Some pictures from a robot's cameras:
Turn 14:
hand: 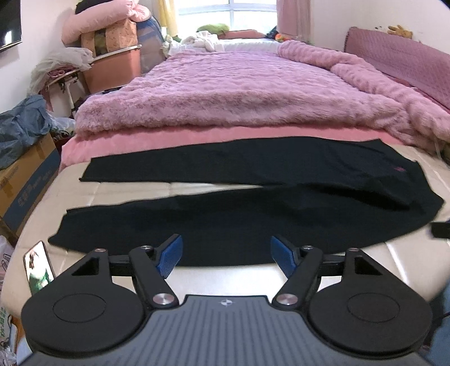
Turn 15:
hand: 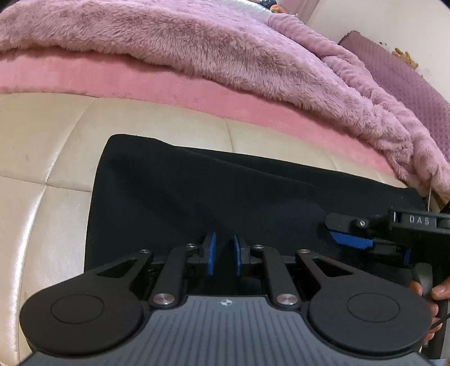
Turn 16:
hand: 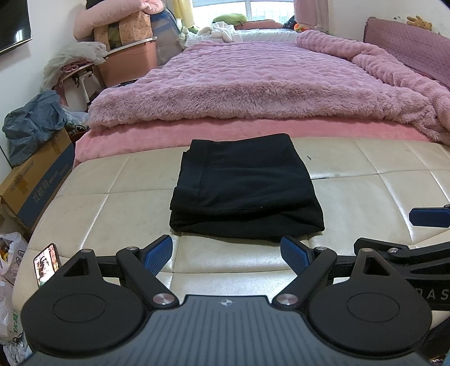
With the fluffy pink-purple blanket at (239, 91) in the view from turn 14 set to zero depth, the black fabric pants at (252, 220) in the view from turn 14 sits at -22.8 cm.
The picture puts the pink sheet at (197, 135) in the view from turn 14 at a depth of 56.7 cm.
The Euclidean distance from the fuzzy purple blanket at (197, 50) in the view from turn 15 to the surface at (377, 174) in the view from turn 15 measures 47.9 cm.
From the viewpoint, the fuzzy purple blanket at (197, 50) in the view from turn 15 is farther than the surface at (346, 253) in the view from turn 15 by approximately 9.0 cm.
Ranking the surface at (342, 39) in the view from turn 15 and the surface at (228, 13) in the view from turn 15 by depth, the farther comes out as the surface at (342, 39) in the view from turn 15.
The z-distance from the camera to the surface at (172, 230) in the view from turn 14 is 32.9 cm.
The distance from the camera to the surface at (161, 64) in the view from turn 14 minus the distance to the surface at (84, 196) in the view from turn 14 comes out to 106.3 cm.
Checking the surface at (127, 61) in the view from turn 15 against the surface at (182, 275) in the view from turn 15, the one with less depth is the surface at (182, 275) in the view from turn 15.
